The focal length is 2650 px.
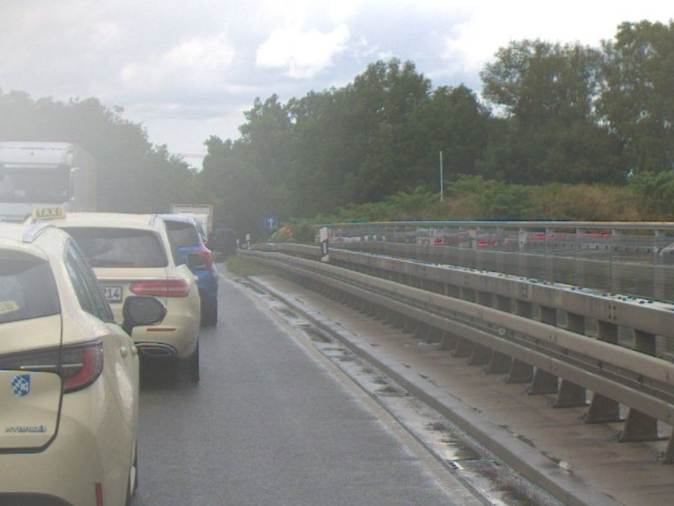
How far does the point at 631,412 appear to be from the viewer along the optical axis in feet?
56.3

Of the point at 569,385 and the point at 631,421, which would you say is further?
the point at 569,385

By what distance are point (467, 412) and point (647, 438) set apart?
3.45m

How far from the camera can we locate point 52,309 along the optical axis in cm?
1002

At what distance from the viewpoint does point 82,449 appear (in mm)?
9949

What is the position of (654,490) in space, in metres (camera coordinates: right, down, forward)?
(1.62, 1.21, 13.63)

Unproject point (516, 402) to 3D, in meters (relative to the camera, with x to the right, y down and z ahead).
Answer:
(1.31, 1.09, 19.51)

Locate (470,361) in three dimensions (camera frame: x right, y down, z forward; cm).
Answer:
(123, 100, 2448)

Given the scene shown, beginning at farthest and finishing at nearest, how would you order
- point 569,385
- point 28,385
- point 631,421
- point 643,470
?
1. point 569,385
2. point 631,421
3. point 643,470
4. point 28,385

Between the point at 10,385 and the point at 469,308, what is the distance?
13.9 meters

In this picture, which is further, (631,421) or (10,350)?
(631,421)

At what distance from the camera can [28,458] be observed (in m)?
9.89

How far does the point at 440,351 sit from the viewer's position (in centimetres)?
2634

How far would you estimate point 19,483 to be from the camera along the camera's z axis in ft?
32.4

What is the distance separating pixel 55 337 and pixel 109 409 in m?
0.35

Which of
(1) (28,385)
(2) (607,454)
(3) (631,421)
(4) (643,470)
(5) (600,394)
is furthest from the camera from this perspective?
(5) (600,394)

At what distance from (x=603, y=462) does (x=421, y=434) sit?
2682 millimetres

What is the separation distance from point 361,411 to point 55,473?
9833 millimetres

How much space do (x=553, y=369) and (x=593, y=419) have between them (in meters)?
3.45

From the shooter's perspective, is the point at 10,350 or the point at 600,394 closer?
the point at 10,350

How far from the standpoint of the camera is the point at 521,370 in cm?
2254

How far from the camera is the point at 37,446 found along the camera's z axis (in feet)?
32.6

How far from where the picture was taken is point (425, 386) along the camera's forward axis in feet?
73.8
